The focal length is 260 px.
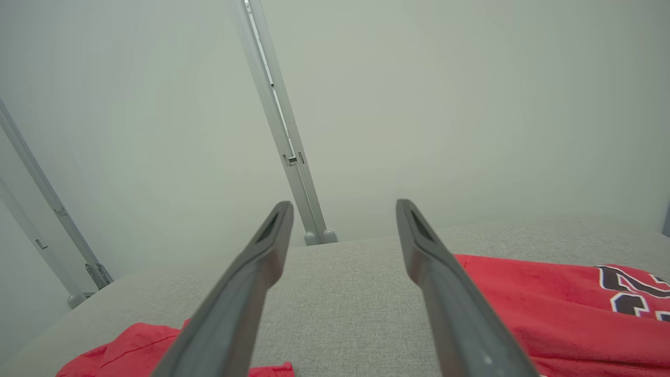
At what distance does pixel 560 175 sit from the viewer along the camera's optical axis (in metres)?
0.627

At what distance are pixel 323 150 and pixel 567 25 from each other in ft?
2.007

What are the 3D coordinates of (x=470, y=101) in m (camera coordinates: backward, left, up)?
(-0.610, -0.320, 0.208)

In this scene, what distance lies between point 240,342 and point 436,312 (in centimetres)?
5.0

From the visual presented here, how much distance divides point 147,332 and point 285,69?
2.013 feet

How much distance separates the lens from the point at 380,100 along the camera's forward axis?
2.132ft

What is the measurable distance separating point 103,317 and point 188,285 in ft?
0.533

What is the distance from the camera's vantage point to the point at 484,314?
6.3 centimetres

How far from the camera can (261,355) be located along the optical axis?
0.296m

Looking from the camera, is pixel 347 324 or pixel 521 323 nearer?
pixel 521 323

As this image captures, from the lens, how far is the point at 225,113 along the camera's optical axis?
0.746 meters

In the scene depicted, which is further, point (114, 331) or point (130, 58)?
point (130, 58)

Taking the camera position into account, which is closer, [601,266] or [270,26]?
[601,266]

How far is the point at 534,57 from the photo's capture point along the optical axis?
55.4cm

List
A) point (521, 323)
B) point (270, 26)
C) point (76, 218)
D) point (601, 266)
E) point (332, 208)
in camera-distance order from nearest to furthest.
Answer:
point (521, 323) < point (601, 266) < point (270, 26) < point (332, 208) < point (76, 218)

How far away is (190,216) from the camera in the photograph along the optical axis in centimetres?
90.9

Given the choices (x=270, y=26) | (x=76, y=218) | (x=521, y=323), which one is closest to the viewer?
(x=521, y=323)

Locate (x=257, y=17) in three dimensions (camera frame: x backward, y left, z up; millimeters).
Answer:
(-631, 193, 427)

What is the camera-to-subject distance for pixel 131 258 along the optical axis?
1048 mm

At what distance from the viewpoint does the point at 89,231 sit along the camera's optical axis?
1039 millimetres

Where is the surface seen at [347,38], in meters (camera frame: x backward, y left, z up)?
(-0.614, -0.028, 0.360)

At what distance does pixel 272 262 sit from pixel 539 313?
0.818 ft

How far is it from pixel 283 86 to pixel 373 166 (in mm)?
323
